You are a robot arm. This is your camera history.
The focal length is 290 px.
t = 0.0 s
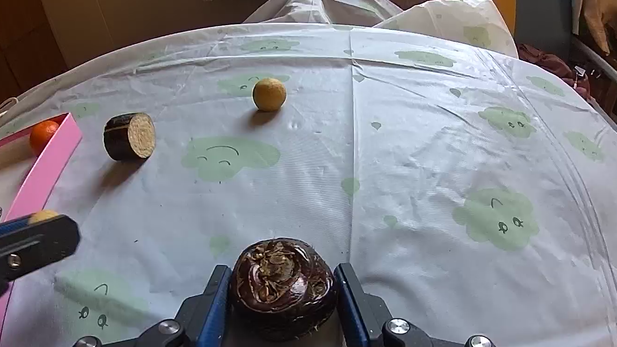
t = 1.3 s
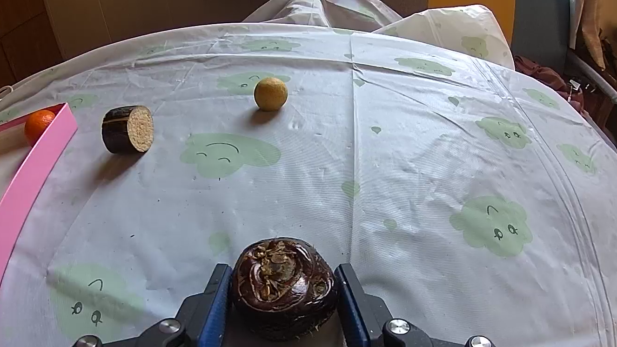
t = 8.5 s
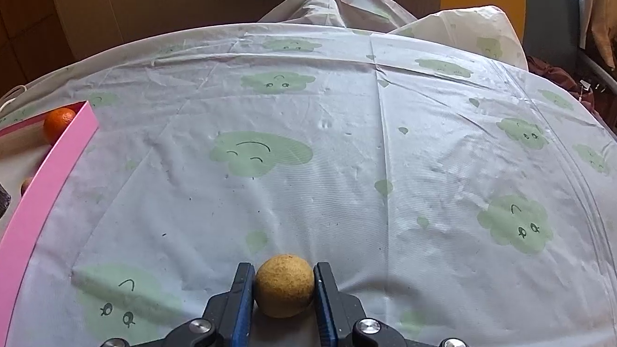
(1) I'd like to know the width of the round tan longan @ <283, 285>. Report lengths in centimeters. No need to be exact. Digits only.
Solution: 2
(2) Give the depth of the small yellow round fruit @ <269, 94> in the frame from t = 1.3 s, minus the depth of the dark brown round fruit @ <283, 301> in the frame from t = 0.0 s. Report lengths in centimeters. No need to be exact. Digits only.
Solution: 11
